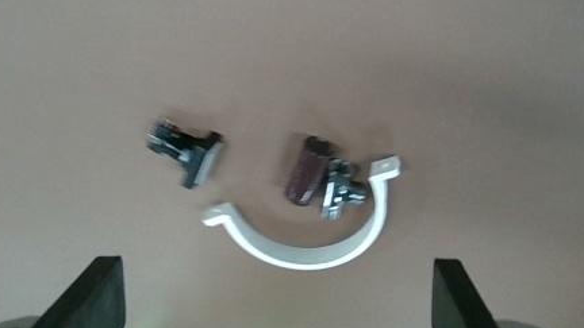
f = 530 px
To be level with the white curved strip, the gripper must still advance 359 millimetres.
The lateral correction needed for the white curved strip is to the left.
